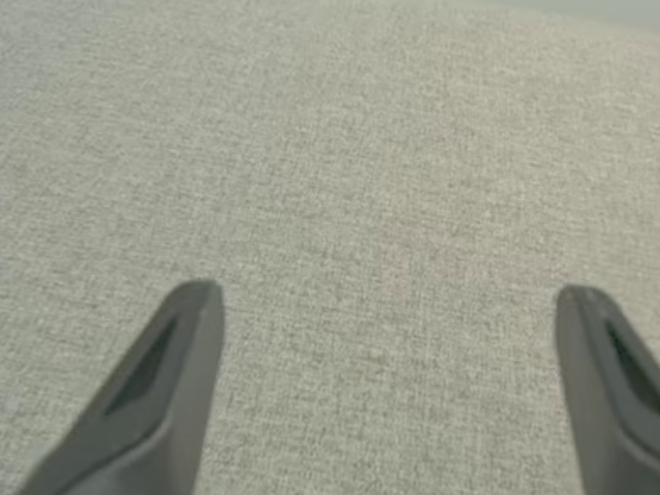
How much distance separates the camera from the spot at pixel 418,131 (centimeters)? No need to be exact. 31 cm
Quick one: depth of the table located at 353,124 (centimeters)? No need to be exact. 30 cm
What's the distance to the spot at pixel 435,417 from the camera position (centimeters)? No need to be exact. 21 cm
